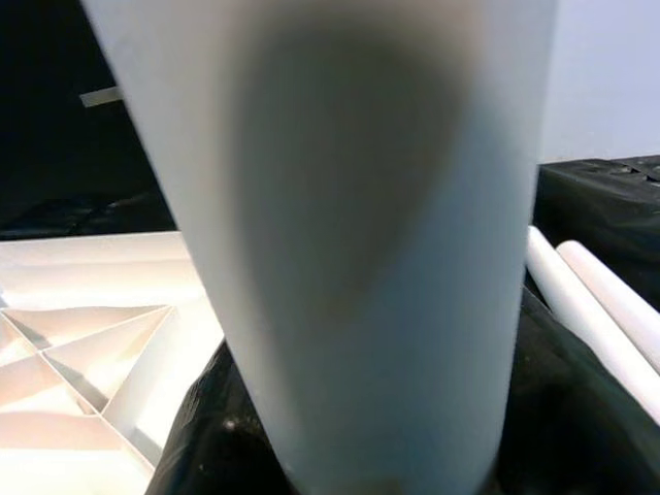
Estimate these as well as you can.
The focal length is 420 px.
What depth would a depth sensor at the camera report for the surface at (242, 223)? 50 mm
Depth reading at the surface at (494, 192)? 52 mm
Where along the depth axis is the surface at (218, 390), counting from the camera? 63 mm
distance from camera to the surface at (231, 108)? 44 mm
What is the Euclidean distance between the surface at (231, 108) and the surface at (494, 192)? 33 mm
What's the as-the-crow-flies distance from the surface at (218, 390) to the surface at (237, 166)? 35 mm
